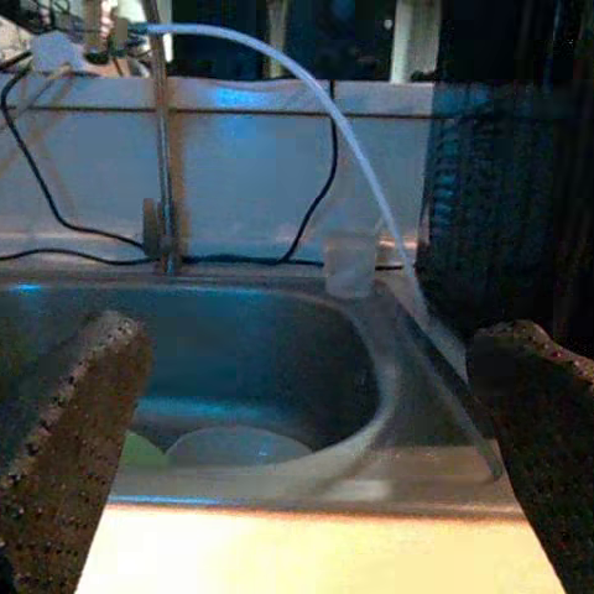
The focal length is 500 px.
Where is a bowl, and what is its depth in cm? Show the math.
Pixel: (234, 444)
Edge pixels: (167, 449), (299, 443)
Size in pixels = sqrt((299 - 167)^2 + (449 - 443)^2) = 132 px
Actual size: about 14.1 cm
Depth = focal length * actual size / size in pixels = 500 * 14.1 / 132 = 53.4 cm
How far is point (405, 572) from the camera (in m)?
0.201
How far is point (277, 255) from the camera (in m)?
0.674
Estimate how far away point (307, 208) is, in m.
0.657
